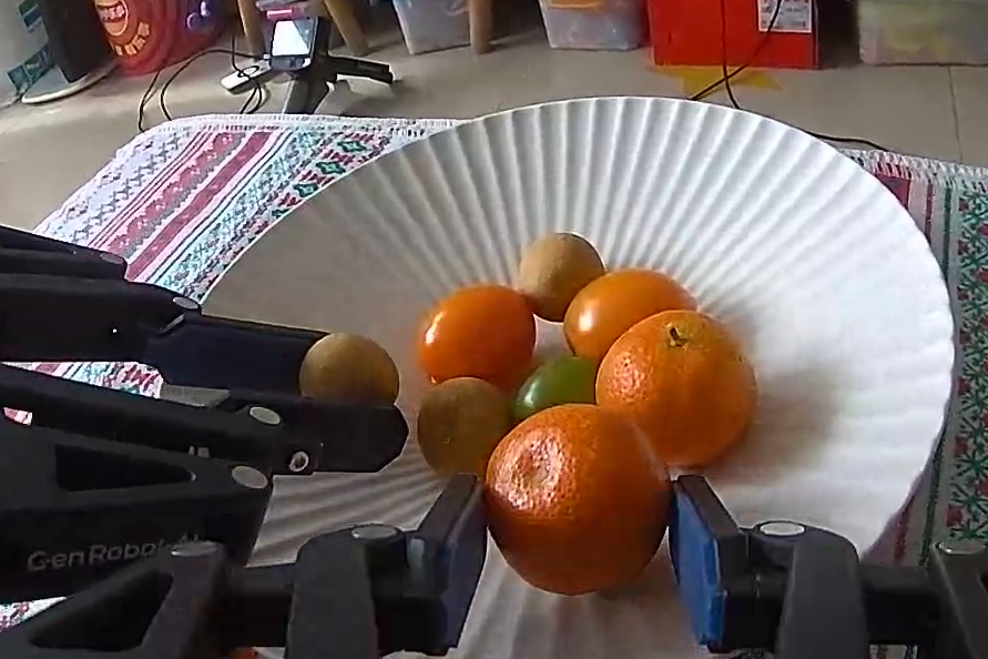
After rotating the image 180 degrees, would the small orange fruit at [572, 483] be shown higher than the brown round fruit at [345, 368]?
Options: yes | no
yes
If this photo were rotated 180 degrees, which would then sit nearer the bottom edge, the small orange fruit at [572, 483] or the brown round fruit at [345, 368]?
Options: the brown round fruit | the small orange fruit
the brown round fruit
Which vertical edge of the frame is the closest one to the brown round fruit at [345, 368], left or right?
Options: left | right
left
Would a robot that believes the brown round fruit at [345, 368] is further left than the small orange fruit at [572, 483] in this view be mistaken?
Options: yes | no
no
